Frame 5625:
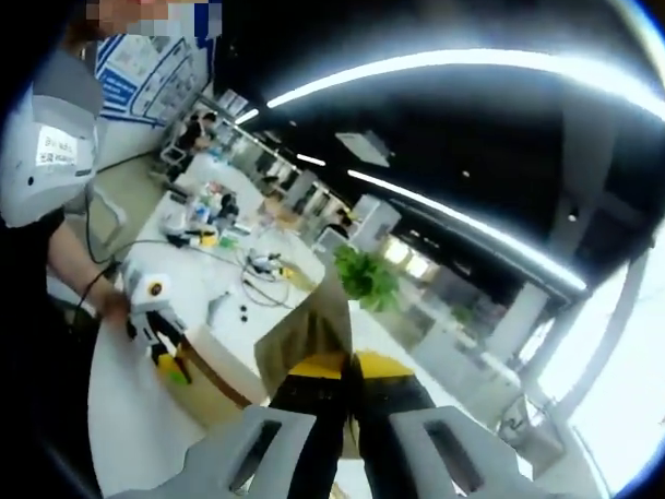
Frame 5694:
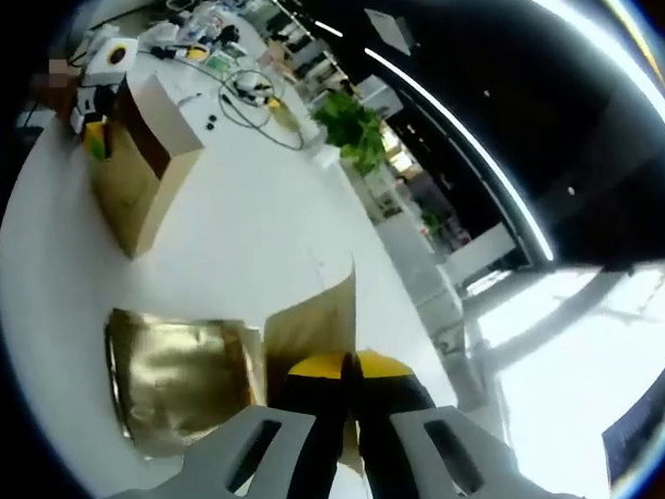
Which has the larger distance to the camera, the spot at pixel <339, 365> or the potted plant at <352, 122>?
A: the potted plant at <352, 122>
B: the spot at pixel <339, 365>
A
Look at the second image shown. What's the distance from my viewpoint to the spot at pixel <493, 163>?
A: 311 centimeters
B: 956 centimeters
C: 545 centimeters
A
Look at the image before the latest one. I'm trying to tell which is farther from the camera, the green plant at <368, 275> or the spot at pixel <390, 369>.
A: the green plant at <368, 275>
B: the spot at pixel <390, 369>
A
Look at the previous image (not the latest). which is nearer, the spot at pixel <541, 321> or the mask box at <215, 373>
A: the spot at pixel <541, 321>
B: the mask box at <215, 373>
B
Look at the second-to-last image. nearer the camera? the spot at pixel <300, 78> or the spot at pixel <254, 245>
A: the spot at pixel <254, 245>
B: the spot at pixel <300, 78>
A
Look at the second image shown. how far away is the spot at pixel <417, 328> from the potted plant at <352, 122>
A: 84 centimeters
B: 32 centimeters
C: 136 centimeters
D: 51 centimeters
A
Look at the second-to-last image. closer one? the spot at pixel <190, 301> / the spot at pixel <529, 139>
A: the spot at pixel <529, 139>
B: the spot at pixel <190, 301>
B
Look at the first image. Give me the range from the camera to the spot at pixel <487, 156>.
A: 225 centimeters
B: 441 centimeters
A
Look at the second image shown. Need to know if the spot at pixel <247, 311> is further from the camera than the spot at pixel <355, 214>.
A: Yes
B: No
B
